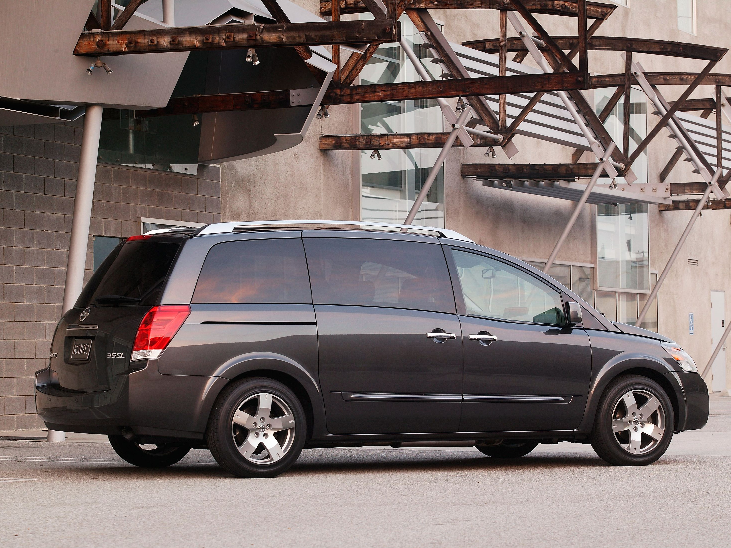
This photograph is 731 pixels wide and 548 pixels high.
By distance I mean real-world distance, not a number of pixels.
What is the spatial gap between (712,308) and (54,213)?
3248 cm

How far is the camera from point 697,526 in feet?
35.3

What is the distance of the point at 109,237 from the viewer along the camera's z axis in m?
27.7

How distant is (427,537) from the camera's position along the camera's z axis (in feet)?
32.8

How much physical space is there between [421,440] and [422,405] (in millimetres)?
291

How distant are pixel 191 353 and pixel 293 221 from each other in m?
1.87

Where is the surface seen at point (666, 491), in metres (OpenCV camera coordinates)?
(2.02, 1.46, 13.53)

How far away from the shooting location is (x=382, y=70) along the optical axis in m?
35.7

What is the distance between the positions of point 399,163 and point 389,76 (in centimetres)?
163

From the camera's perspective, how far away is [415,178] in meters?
37.2

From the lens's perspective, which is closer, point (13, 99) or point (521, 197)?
point (13, 99)

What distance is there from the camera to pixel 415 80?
123 ft

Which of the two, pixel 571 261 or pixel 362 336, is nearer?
pixel 362 336

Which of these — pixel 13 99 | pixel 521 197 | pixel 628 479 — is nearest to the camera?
pixel 628 479

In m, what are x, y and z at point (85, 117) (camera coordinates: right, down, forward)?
(-3.06, -1.71, 22.10)

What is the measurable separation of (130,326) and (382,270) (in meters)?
2.48

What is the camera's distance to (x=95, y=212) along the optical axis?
1073 inches

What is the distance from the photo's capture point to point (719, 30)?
5793cm

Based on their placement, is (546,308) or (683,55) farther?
(683,55)

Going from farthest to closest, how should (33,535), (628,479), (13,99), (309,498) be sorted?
(13,99) → (628,479) → (309,498) → (33,535)

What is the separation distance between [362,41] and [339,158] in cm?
1472

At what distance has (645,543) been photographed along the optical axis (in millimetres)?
9765

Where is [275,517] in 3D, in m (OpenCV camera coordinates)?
(-0.49, 1.34, 11.09)
